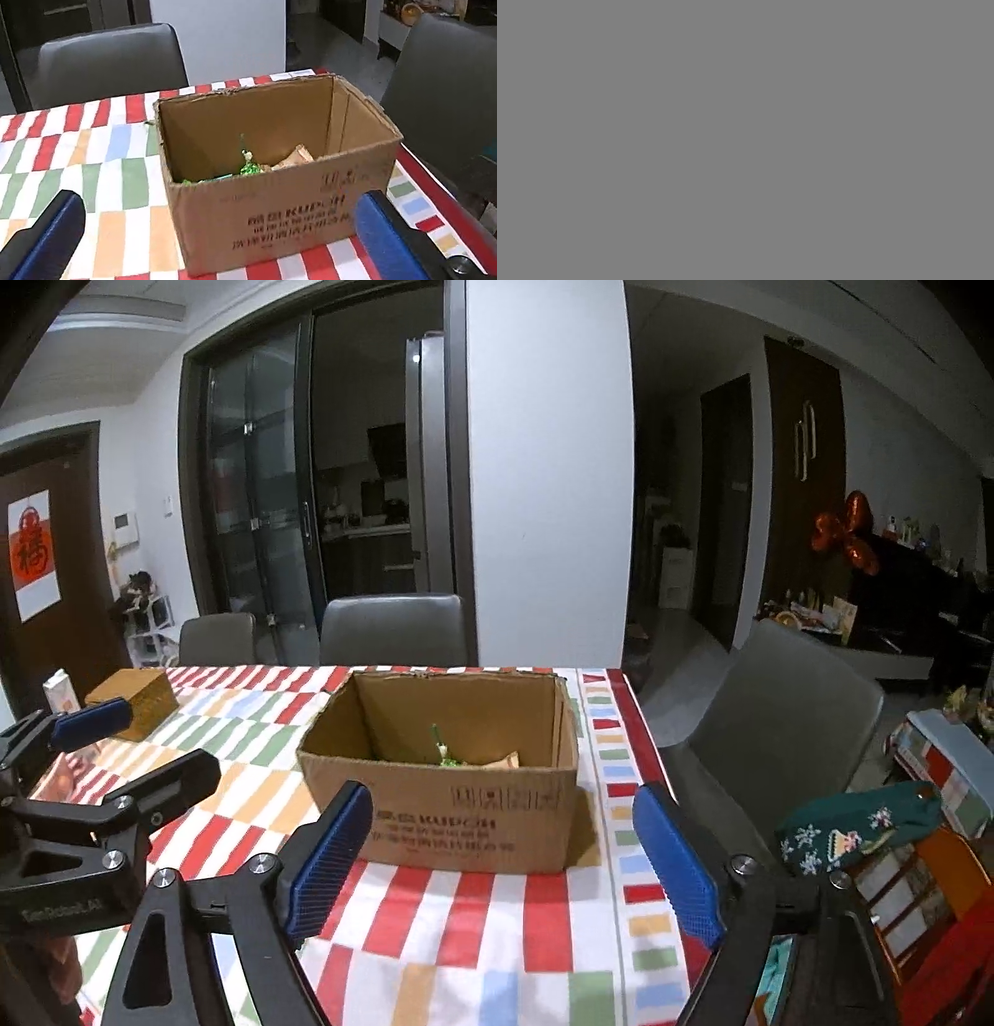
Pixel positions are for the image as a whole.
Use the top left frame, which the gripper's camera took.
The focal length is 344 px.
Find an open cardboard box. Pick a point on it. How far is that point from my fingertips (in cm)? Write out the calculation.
Where the fingertips would meet: at (219, 187), depth ≈ 13.1 cm
Open cardboard box: at (295, 210), depth ≈ 31.3 cm
Ahead = object depth − fingertip depth = 31.3 − 13.1 = 18.2 cm
Right of the fingertips ≈ 7.4 cm
Down from the fingertips ≈ 7.3 cm
Distance = √(ahead² + right² + down²) = √(18.2² + 7.4² + 7.3²) = 21.0 cm
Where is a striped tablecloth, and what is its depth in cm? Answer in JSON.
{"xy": [124, 203], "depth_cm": 45.4}
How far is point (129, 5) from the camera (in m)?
1.434
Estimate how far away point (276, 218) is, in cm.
31.5
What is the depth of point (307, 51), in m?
2.740
